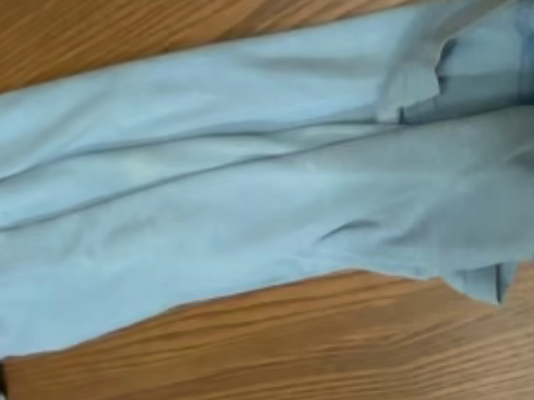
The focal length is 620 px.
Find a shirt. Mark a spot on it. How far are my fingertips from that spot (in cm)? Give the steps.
Where the fingertips would meet: at (284, 363), depth ≈ 9.5 cm
Shirt: at (217, 178), depth ≈ 34.8 cm
Ahead = object depth - fingertip depth = 34.8 - 9.5 = 25.3 cm
Right of the fingertips ≈ -3.8 cm
Down from the fingertips ≈ -1.0 cm
Total distance = √(ahead² + right² + down²) = √(25.3² + (-3.8)² + (-1.0)²) = 25.6 cm
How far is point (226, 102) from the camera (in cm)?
33.1
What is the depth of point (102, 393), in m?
0.433
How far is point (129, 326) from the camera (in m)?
0.407
